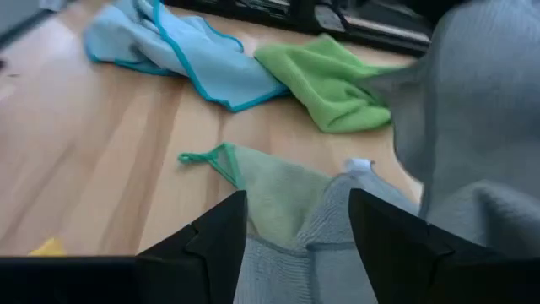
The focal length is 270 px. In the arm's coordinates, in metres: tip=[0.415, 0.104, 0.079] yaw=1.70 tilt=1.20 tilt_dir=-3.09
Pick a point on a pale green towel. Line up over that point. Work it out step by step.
Pale green towel: pixel (274, 194)
Spot straight below the gripper: (262, 283)
Error right in the picture ≈ 0.007 m
Error up in the picture ≈ 0.063 m
Picture right, in the arm's axes = (cos(yaw), sin(yaw)) = (cos(1.70), sin(1.70)) = (-0.129, 0.992)
Picture up, in the arm's axes = (-sin(yaw), cos(yaw)) = (-0.992, -0.129)
Move = error right × picture right + error up × picture up = 0.007 × (-0.129, 0.992) + 0.063 × (-0.992, -0.129) = (-0.063, -0.001) m
Target = tip + move = (0.415, 0.104) + (-0.063, -0.001) = (0.352, 0.103) m
Length of the move = √((-0.063)² + (-0.001)²) = 0.063 m
Lined up already (within 0.02 m)? 0.063 ≥ 0.02, so no
